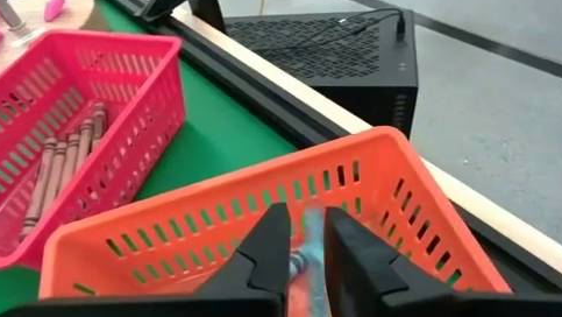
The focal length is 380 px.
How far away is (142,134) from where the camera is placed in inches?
8.39

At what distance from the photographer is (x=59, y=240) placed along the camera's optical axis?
149 mm

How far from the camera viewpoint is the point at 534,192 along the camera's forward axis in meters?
1.063

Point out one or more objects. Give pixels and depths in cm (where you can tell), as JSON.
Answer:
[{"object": "pale blue crayon", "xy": [308, 253]}, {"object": "orange tray", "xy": [246, 197], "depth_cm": 16.8}]

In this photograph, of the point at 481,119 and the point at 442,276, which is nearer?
the point at 442,276

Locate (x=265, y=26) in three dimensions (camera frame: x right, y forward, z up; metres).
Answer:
(-0.033, 0.812, 0.282)

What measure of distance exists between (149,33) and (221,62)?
0.102 meters

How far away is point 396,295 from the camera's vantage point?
61 mm

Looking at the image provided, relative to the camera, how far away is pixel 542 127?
1.204 m

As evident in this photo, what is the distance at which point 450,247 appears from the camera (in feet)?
0.444

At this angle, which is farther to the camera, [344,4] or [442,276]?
[344,4]

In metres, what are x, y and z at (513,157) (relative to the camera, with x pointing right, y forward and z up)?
(0.696, 1.149, 0.002)

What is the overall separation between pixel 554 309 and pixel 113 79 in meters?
0.281

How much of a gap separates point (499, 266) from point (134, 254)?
0.543 feet

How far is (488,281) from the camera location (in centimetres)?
11.9

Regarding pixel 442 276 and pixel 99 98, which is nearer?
pixel 442 276

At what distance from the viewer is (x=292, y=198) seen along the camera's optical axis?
175mm

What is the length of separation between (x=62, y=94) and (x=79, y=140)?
42 mm
